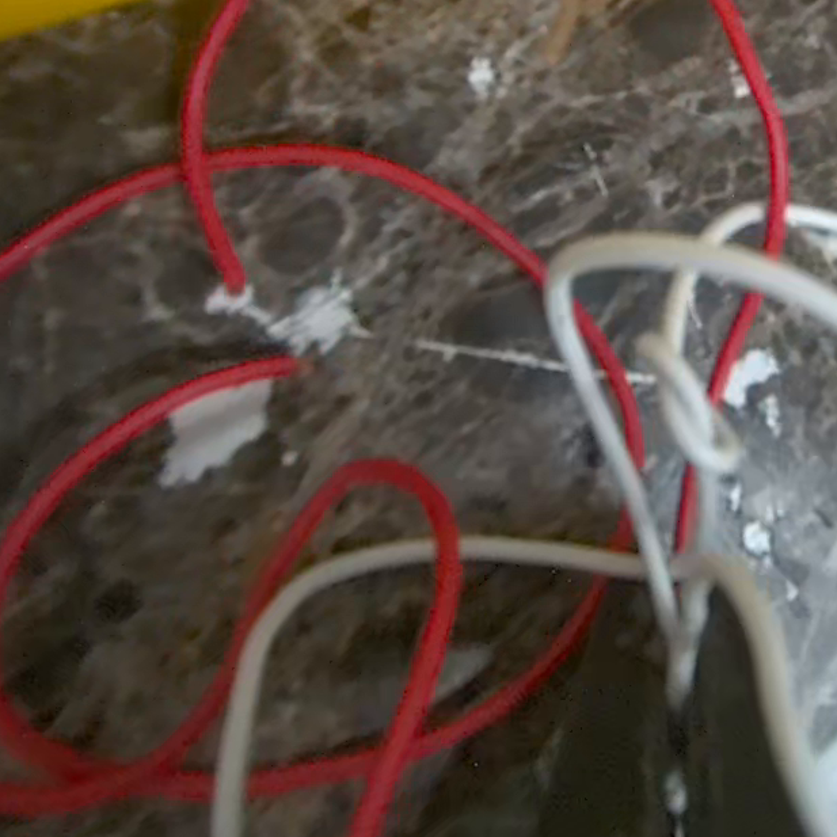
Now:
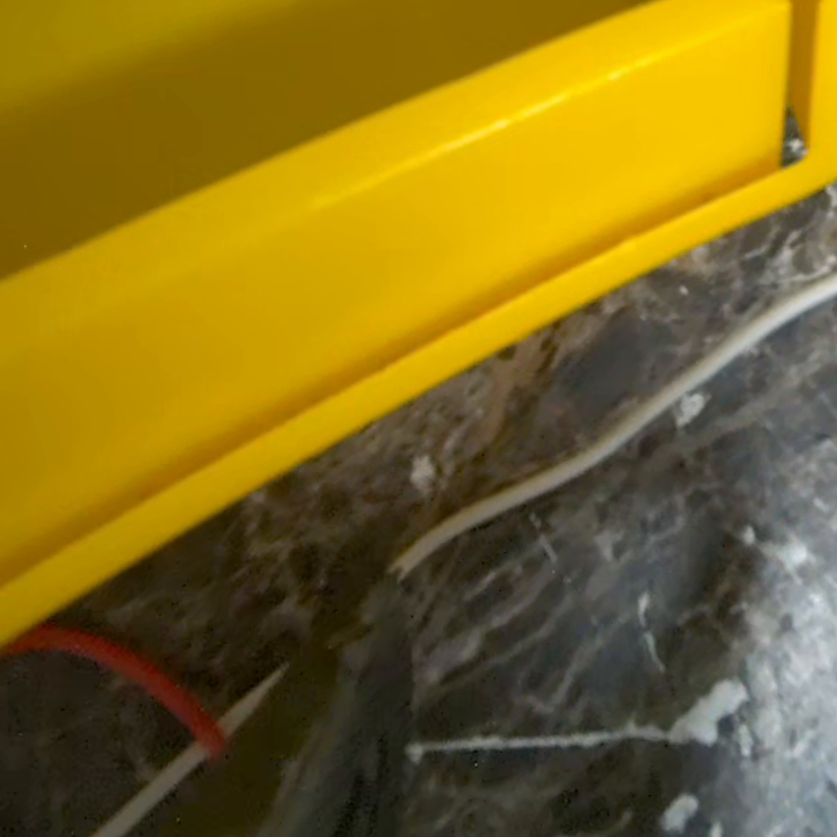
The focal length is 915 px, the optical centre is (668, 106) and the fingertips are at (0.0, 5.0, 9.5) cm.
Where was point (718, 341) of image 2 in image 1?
[782, 25]
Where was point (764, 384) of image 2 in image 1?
[821, 77]
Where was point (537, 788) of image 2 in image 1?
[568, 414]
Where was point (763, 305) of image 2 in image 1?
[827, 3]
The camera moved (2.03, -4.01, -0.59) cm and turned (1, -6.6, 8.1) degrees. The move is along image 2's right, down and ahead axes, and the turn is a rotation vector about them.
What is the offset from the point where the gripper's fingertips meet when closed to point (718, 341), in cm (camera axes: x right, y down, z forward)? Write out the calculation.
In image 1: (782, 25)
Lens distortion: small
Corrected for the turn = (782, 25) rotated by (-1, 6.6, -8.1) degrees = (879, 16)
Shift in y = 16 - 341 = -325 px
Pixels from centre = 16 - 106 = -90 px
Depth = (focal length × move down - pixels from centre × move ahead) / shift = (915 × (-4.01) - (-90) × (-0.59)) / (-325) = (-3669.15 - 53.1) / (-325) = -3722.25 / (-325) = 11.5 cm
Right of the camera ≈ 0.6 cm
Down from the camera ≈ 2.7 cm
From the fingertips = (right, down, depth) - fingertips = (0.6, 2.7, 11.5) - (0.0, 5.0, 9.5) = (0.6, -2.3, 2.0) cm
Between the fingers? no
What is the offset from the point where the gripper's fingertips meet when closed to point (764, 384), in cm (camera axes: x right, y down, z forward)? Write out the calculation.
In image 1: (821, 77)
Lens distortion: small
Corrected for the turn = (821, 77) rotated by (-1, 6.6, -8.1) degrees = (927, 63)
Shift in y = 63 - 384 = -321 px
Pixels from centre = 63 - 106 = -43 px
Depth = (focal length × move down - pixels from centre × move ahead) / shift = (915 × (-4.01) - (-43) × (-0.59)) / (-321) = (-3669.15 - 25.37) / (-321) = -3694.52 / (-321) = 11.5 cm
Right of the camera ≈ 1.2 cm
Down from the camera ≈ 3.3 cm
From the fingertips = (right, down, depth) - fingertips = (1.2, 3.3, 11.5) - (0.0, 5.0, 9.5) = (1.2, -1.7, 2.0) cm
Between the fingers? no
